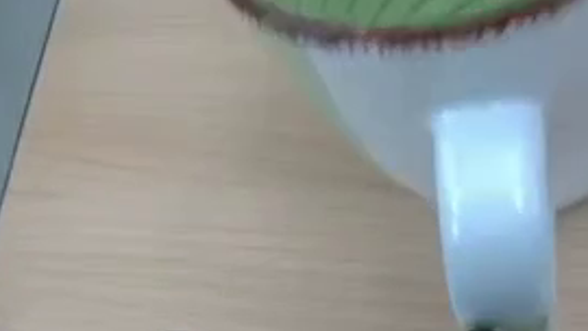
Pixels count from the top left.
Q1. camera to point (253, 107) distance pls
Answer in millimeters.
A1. 236 mm

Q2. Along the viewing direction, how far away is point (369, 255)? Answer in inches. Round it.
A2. 8 in

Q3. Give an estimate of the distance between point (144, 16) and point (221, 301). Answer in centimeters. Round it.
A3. 12 cm

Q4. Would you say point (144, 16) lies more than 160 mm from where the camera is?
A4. yes

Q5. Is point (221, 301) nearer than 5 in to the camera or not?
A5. no

